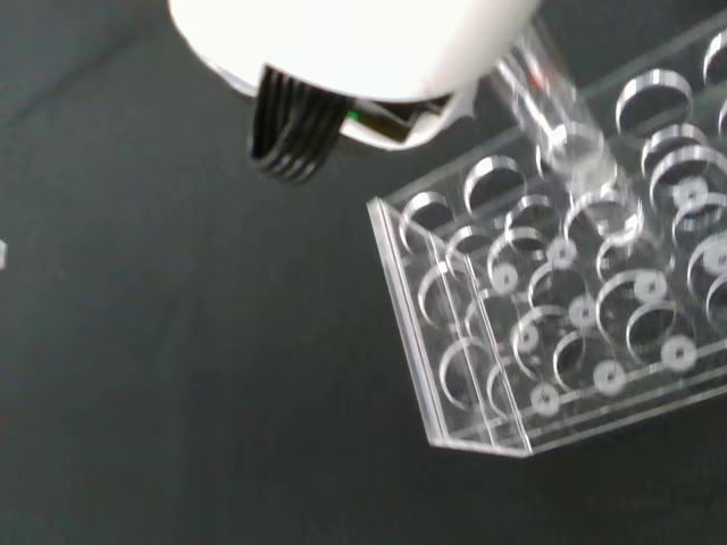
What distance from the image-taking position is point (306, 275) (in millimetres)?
333

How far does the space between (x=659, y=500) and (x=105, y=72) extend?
0.416 m

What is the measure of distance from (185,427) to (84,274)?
0.135 metres

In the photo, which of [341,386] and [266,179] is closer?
[341,386]

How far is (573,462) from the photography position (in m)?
0.247

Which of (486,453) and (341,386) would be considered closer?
(486,453)

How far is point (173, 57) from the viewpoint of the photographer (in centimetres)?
42.9

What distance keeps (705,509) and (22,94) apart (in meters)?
0.514

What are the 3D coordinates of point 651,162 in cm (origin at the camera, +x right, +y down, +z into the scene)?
(10.1, -3.9, 24.8)

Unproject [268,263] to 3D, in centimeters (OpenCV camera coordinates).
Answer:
(-4.9, -0.5, 34.8)

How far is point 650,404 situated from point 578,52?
14.1 centimetres

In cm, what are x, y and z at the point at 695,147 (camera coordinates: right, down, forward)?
(11.4, -4.4, 24.4)

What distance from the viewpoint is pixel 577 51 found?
28.2cm

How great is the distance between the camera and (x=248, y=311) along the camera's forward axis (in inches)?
13.70

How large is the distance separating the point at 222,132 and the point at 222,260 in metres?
0.076

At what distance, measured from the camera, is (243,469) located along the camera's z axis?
12.83 inches

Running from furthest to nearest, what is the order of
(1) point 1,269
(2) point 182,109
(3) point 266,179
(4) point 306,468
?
(1) point 1,269 > (2) point 182,109 > (3) point 266,179 > (4) point 306,468

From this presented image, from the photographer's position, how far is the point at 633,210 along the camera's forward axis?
0.808ft

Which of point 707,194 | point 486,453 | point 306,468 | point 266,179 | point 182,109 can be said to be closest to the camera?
point 707,194

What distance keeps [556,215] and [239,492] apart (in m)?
0.191

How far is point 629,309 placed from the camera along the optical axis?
246 mm

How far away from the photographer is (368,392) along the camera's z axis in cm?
29.9

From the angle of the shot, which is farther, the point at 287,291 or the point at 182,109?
the point at 182,109
